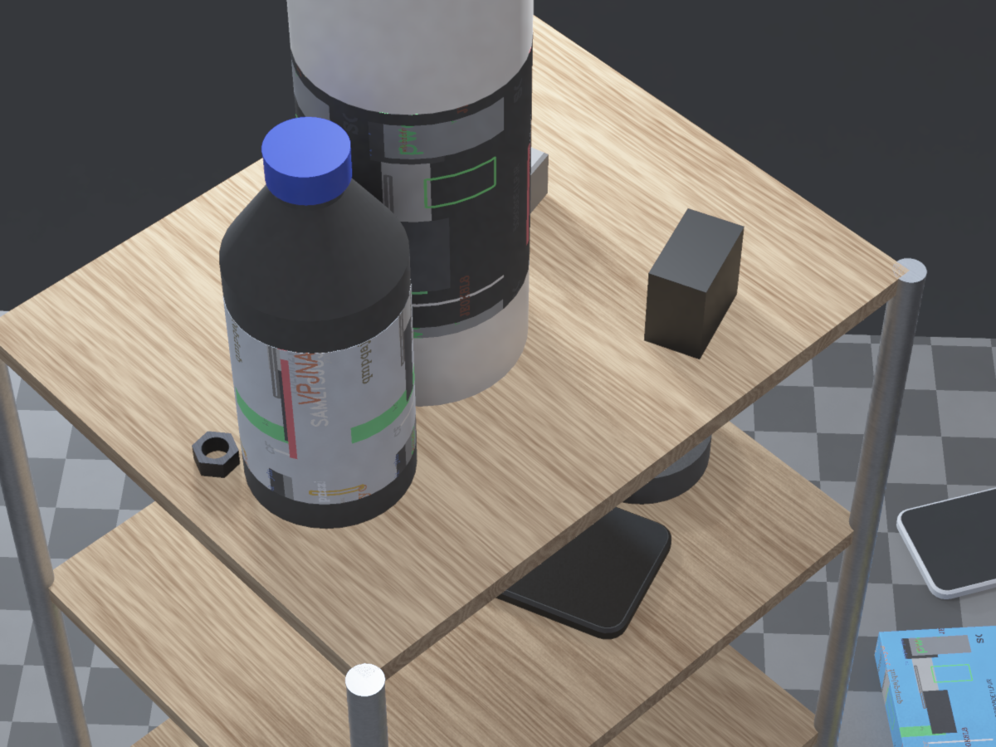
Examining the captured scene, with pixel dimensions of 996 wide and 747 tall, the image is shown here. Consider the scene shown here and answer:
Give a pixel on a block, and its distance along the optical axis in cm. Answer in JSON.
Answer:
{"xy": [693, 283], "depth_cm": 95.5}

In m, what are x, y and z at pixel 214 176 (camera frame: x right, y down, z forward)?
(-0.343, -0.239, 2.941)

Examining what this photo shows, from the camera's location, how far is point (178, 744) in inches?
49.54

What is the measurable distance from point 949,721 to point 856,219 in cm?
150.2

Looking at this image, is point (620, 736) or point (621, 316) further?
point (620, 736)

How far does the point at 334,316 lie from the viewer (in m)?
0.838

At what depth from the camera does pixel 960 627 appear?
149.7 centimetres

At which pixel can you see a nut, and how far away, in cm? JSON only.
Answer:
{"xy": [216, 445], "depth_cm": 94.6}

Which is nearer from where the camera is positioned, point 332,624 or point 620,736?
point 332,624

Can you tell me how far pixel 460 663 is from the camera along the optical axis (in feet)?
3.566

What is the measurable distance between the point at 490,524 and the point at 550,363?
8.6 centimetres

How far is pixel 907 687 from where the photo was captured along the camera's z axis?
4.814 ft

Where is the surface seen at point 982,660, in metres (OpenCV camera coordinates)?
(0.295, 0.175, 1.481)

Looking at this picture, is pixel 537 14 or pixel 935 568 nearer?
pixel 935 568

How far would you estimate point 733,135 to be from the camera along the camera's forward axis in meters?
2.991

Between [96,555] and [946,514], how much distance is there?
0.658 metres

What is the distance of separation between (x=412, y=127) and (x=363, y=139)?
0.020 meters

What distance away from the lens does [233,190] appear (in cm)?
104.7

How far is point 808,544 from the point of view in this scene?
3.714 ft
